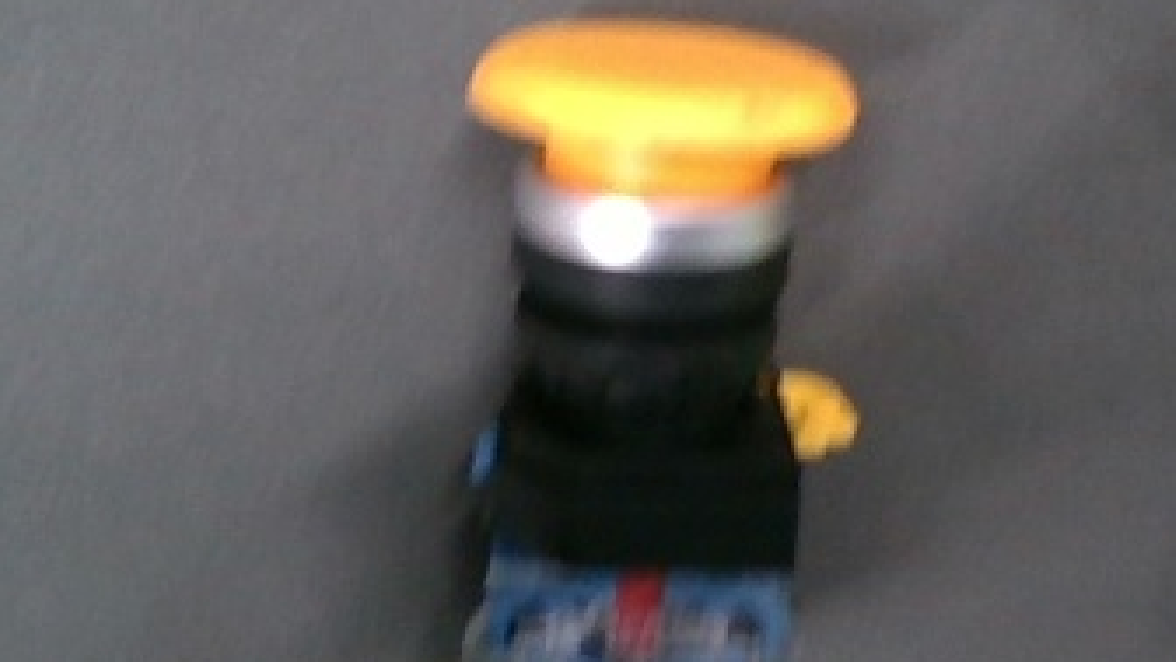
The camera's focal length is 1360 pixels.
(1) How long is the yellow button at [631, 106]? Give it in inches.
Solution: 1.6
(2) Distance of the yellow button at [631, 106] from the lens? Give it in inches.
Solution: 5.1
